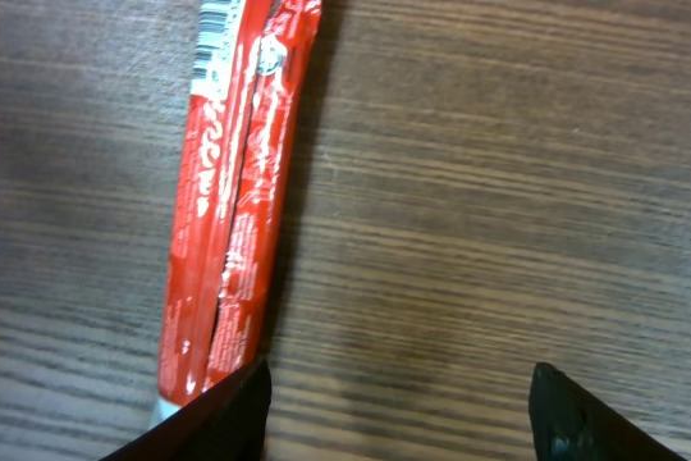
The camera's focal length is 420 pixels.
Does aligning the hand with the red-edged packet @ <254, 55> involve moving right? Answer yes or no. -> No
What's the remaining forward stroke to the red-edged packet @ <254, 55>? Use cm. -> 3.9
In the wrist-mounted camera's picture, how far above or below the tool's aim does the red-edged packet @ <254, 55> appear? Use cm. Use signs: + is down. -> -6.8
